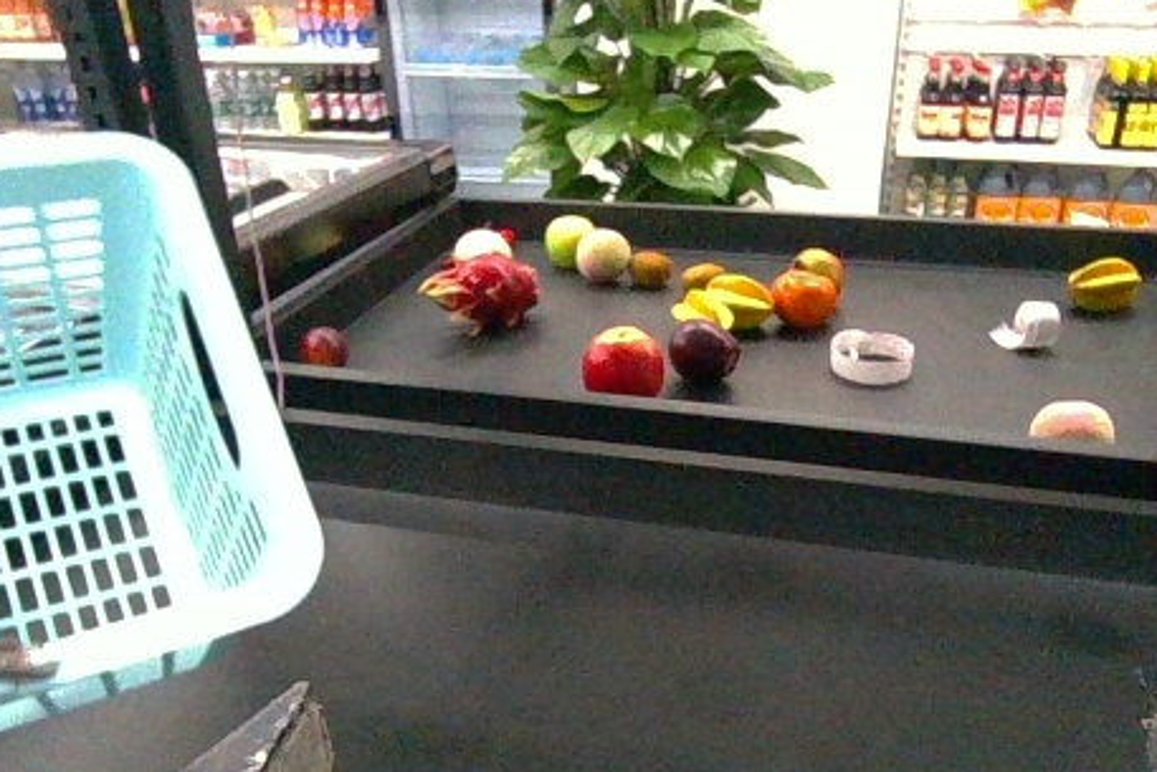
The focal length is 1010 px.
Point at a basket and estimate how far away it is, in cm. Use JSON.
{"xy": [62, 472], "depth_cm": 57.8}
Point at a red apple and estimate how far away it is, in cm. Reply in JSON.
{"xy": [624, 363], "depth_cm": 111.7}
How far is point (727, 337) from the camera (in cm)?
117.5
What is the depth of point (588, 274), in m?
1.474
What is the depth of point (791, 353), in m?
1.258
